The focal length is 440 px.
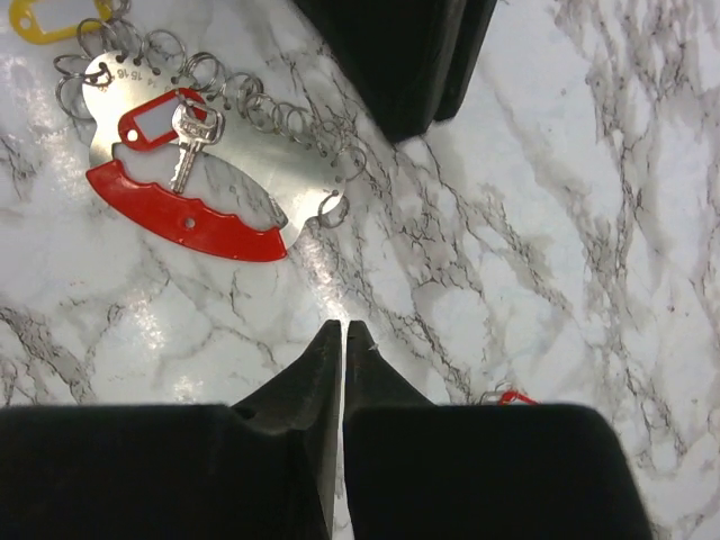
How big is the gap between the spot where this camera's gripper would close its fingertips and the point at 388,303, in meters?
0.159

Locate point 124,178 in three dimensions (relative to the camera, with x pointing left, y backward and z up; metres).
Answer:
(0.136, -0.249, 0.053)

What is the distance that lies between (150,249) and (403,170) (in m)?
0.164

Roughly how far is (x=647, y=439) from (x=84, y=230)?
1.566ft

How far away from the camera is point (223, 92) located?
0.834ft

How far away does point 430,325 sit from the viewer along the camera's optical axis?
12.52 inches

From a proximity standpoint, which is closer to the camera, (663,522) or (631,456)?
(631,456)

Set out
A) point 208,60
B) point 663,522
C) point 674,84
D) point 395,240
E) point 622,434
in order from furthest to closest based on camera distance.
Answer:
point 663,522 → point 622,434 → point 674,84 → point 395,240 → point 208,60

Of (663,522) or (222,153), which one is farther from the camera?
(663,522)

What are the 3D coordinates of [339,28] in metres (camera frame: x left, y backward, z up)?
(0.005, -0.097, 0.054)

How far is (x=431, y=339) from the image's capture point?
1.051ft

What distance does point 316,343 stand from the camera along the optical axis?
12.0cm

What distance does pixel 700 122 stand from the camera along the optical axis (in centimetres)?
34.7

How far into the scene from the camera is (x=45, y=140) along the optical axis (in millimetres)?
236

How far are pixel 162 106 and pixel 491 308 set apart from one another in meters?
0.254

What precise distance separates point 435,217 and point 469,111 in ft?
0.242

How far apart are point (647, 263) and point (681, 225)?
0.043m

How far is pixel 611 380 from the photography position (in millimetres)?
374

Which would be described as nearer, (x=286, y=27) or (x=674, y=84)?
(x=286, y=27)

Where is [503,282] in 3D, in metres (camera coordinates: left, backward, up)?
(-0.104, -0.327, -0.008)

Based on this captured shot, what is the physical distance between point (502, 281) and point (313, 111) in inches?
7.06

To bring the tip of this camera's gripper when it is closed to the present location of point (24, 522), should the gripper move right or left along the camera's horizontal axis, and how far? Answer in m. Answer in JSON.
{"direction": "left", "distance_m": 0.017}

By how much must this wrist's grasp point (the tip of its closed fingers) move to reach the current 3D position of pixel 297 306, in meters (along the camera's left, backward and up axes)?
(0.037, -0.141, -0.003)

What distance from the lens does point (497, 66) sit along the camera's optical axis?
295 millimetres

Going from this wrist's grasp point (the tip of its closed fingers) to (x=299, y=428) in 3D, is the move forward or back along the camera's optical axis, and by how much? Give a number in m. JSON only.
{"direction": "back", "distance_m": 0.085}

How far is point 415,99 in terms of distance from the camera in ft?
0.325

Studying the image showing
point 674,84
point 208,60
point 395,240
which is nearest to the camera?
point 208,60
